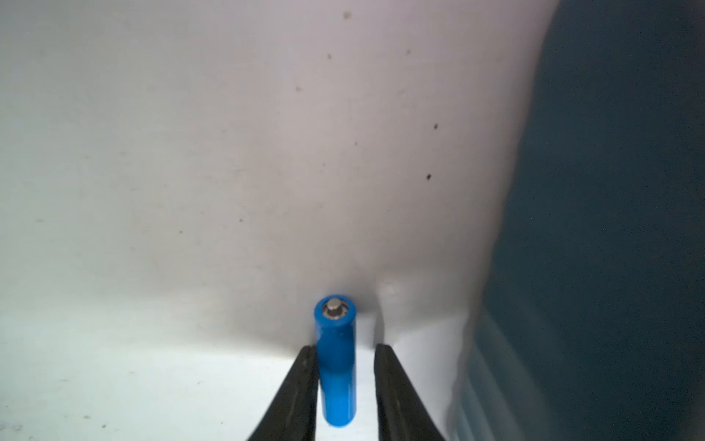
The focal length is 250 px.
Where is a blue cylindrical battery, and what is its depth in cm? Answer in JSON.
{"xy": [334, 314], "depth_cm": 8.2}
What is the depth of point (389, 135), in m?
0.068
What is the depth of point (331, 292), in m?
0.087
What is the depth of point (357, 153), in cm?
6.9
